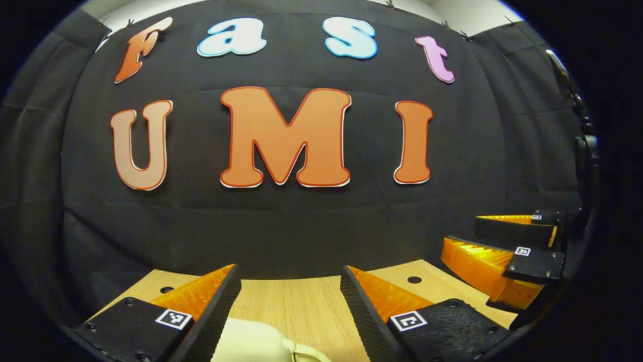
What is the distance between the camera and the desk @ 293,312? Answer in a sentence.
The distance between the camera and the desk @ 293,312 comes out to 455 millimetres.
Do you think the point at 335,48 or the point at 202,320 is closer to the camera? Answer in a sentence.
Between the point at 202,320 and the point at 335,48, the nearer to the camera turns out to be the point at 202,320.
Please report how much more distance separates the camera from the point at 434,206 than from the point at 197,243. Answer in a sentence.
The point at 434,206 is farther from the camera than the point at 197,243 by 142 millimetres.
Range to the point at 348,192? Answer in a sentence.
From where the picture was taken, the point at 348,192 is about 589 millimetres away.
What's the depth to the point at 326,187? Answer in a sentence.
From the lens, the point at 326,187 is about 573 millimetres away.
